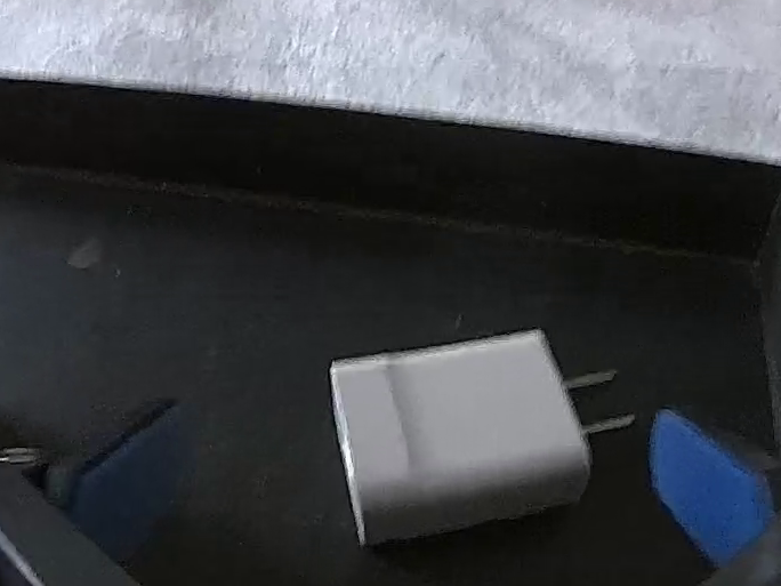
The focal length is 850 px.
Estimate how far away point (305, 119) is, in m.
0.21
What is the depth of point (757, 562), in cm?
6.9
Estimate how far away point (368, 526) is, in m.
0.14
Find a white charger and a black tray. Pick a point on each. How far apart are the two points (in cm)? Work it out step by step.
White charger: at (460, 450), depth ≈ 14.3 cm
Black tray: at (287, 242), depth ≈ 20.9 cm
Offset across the image ≈ 5.2 cm
Depth offset = 20.9 - 14.3 = 6.6 cm
Straight-line distance = √(offset across the image² + depth offset²) = √(5.2² + 6.6²) = 8.4 cm
